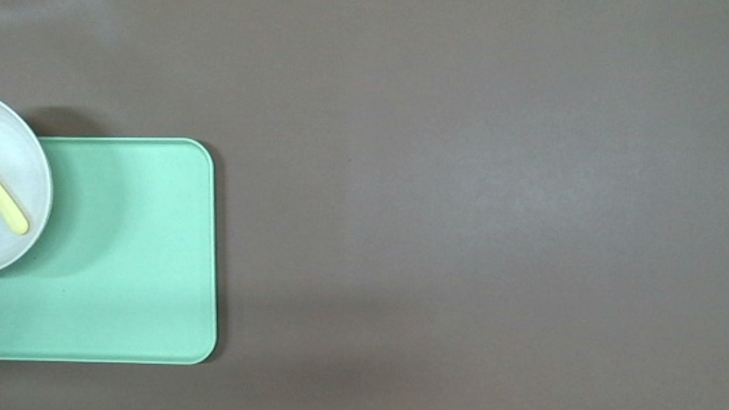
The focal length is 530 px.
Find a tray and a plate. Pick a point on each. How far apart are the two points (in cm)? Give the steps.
Tray: at (115, 286), depth ≈ 63.0 cm
Plate: at (6, 143), depth ≈ 61.0 cm
Offset across the image ≈ 20.5 cm
Depth offset = 63.0 − 61.0 = 2.0 cm
Straight-line distance = √(offset across the image² + depth offset²) = √(20.5² + 2.0²) = 20.6 cm
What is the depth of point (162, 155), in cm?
61.3
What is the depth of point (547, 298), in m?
0.61
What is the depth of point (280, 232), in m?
0.62
